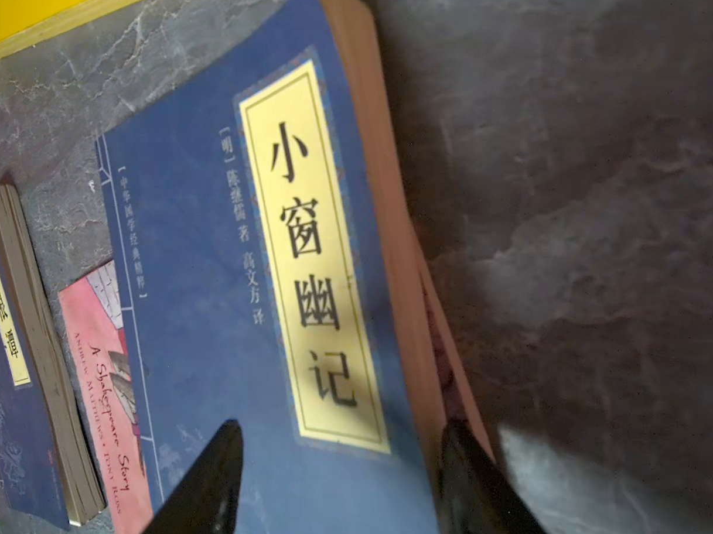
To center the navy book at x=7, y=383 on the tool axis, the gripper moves 20.2 cm to the left and 10.9 cm down.
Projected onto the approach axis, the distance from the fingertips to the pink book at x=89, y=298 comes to 9.6 cm.
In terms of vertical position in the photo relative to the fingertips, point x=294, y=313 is further up.
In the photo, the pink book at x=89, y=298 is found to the left of the gripper.
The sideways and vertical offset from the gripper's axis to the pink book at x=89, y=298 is 11.8 cm to the left and 3.1 cm down.
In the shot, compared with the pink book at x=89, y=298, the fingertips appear lower.
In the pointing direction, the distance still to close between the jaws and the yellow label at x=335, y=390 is 1.1 cm.
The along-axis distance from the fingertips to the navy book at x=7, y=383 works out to 11.8 cm.
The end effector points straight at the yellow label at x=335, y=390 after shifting 0.1 cm to the right and 0.5 cm up.
